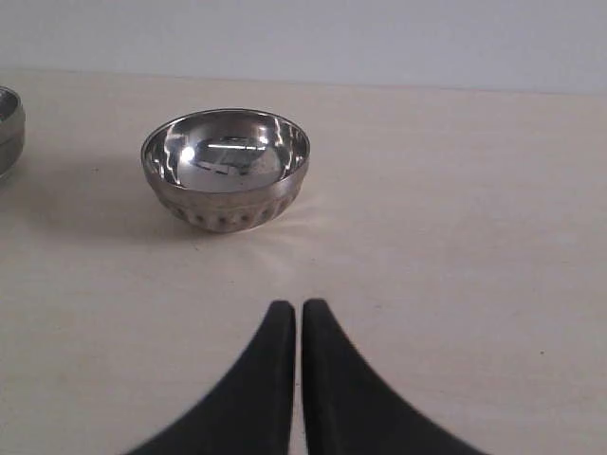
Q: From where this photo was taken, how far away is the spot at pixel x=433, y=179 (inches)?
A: 18.6 inches.
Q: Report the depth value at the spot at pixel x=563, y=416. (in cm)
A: 27.4 centimetres.
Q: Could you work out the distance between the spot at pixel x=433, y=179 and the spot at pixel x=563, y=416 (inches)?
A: 9.8 inches.
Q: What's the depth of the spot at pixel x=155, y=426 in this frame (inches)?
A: 10.4 inches.
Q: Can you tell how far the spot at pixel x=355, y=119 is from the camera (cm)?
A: 57.7 centimetres.
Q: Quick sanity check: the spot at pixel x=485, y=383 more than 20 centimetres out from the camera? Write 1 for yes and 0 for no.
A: 1
